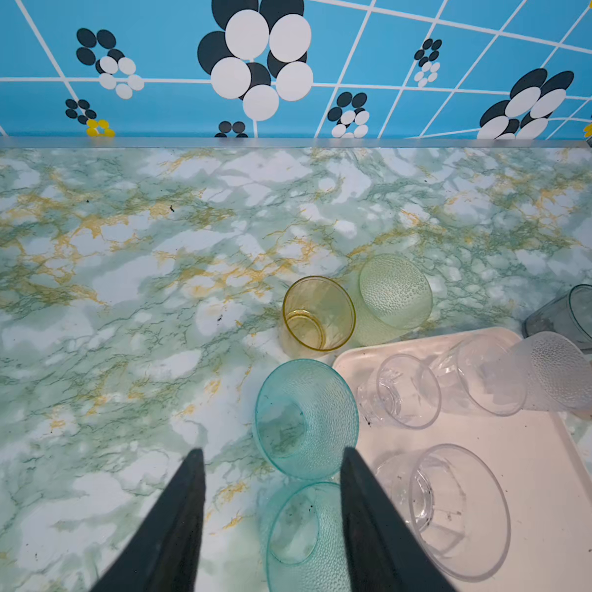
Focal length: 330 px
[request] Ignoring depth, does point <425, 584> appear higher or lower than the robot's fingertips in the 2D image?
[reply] Point <425, 584> is lower in the 2D image.
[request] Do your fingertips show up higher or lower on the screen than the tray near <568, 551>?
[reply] In the camera image, the fingertips appear higher than the tray near <568, 551>.
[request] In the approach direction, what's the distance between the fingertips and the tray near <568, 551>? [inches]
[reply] The axial distance from the jaws to the tray near <568, 551> is 4.6 inches.
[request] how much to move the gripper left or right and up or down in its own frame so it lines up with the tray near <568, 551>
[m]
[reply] Aligning the claw with the tray near <568, 551> in the gripper's own frame takes 0.302 metres to the right and 0.299 metres down.
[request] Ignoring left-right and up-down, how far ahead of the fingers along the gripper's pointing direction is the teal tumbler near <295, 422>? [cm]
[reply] In the gripper's forward direction, the gap from the tips to the teal tumbler near <295, 422> measures 18.5 centimetres.
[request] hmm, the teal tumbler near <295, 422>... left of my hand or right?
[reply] To center on the teal tumbler near <295, 422>, the arm must translate right.
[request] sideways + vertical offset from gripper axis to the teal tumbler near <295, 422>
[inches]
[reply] To line the gripper up with the teal tumbler near <295, 422> in its own frame, it should move 1.1 inches to the right and 7.8 inches down.
